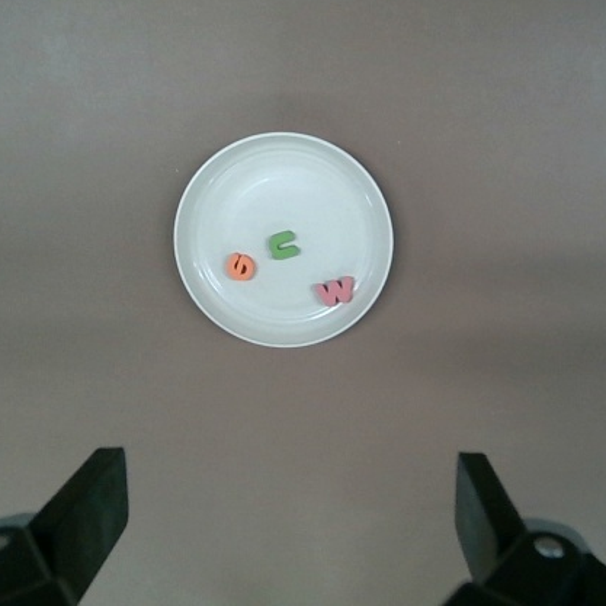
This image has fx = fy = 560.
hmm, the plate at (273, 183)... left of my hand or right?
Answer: Left.
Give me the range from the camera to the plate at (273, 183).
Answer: 519mm.
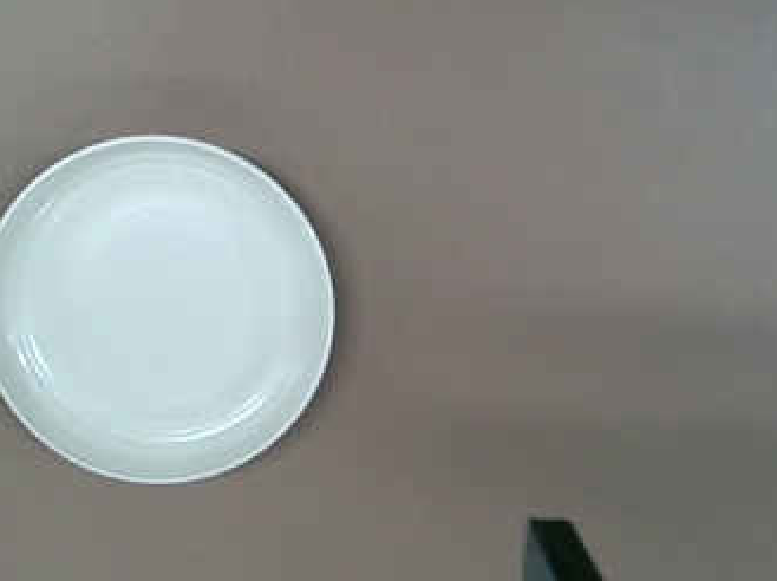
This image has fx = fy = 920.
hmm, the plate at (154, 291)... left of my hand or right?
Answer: Left.
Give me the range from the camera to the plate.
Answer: 529mm.
